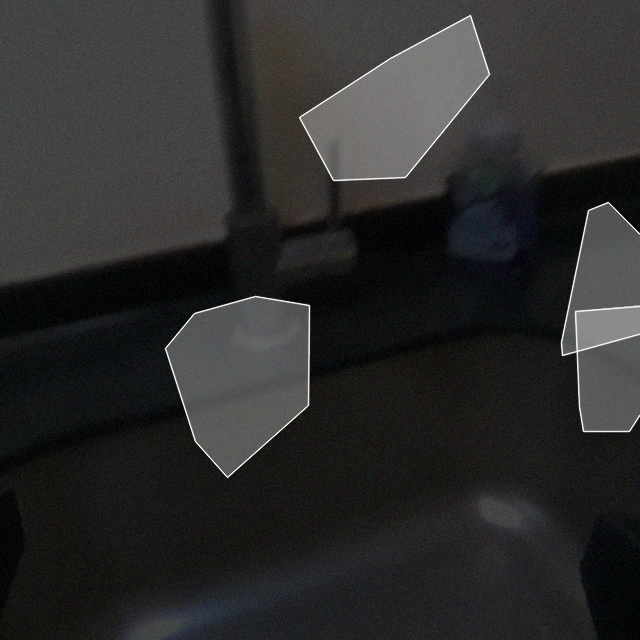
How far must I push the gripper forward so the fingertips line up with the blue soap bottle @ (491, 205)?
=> Approx. 38.9 centimeters
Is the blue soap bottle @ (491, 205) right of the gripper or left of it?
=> Right
